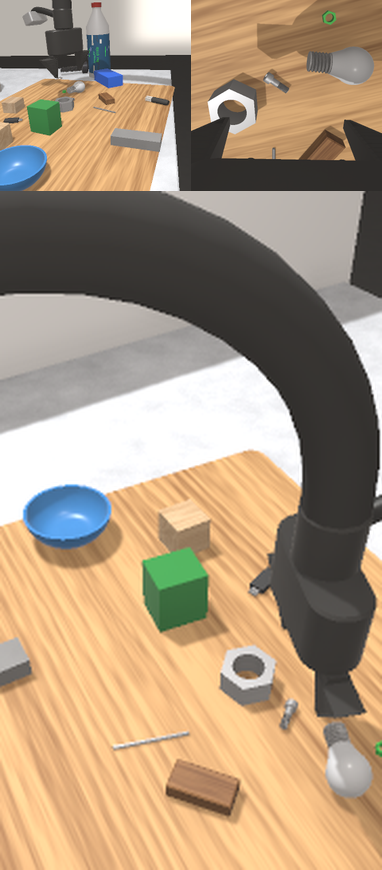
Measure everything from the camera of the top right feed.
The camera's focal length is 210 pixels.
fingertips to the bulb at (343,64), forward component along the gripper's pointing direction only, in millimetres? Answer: approximately 39mm
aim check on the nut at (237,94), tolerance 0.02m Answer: no
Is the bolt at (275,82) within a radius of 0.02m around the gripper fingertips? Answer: no
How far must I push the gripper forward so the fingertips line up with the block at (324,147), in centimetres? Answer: approximately 5.3cm
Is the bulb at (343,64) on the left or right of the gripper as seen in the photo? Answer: right
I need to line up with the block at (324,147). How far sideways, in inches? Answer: right by 1.6in
